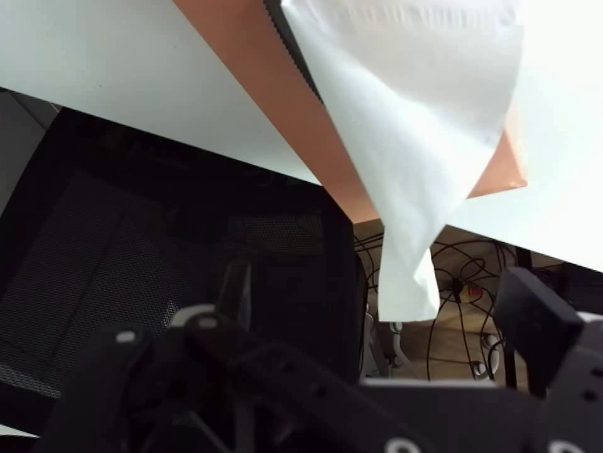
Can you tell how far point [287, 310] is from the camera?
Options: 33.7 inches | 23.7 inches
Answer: 23.7 inches
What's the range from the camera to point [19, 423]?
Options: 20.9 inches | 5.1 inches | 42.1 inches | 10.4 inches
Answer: 20.9 inches
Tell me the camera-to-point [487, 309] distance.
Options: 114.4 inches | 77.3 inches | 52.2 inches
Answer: 77.3 inches
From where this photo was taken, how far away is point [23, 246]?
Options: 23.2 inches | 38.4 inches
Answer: 23.2 inches
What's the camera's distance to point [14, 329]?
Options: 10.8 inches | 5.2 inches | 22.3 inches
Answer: 22.3 inches
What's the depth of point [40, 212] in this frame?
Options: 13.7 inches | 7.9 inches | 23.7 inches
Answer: 23.7 inches
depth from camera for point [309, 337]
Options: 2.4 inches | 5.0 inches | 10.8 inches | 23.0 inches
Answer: 23.0 inches
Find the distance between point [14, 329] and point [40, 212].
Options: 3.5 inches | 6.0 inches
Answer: 6.0 inches
